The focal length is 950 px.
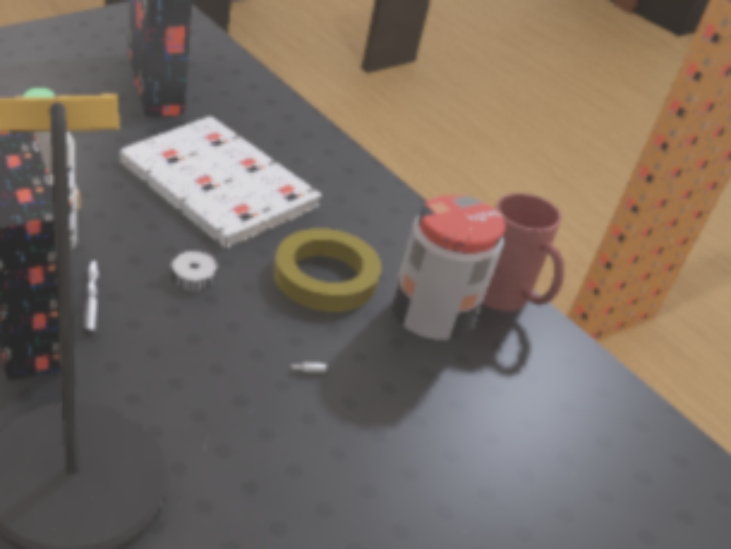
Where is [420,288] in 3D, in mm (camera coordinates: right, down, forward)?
(51, 14, 1000)

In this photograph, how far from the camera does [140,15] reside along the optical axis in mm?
1261

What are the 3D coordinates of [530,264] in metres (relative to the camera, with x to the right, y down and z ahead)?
(0.162, -0.009, 1.059)

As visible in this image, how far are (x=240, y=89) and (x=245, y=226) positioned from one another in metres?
0.345

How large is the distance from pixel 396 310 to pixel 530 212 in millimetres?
177

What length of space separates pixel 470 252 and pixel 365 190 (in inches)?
11.58

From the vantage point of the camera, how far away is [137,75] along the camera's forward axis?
1.324 m

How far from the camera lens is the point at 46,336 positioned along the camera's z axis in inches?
33.99

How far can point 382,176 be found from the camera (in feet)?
4.134

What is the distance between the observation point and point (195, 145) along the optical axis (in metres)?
1.219

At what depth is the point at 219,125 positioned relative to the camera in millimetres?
1262

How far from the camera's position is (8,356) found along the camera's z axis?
857 millimetres

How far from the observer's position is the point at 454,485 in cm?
89.3

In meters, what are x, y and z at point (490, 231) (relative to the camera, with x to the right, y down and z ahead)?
(0.113, -0.041, 0.976)

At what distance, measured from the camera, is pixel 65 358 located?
70.5 centimetres

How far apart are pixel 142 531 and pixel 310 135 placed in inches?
26.76
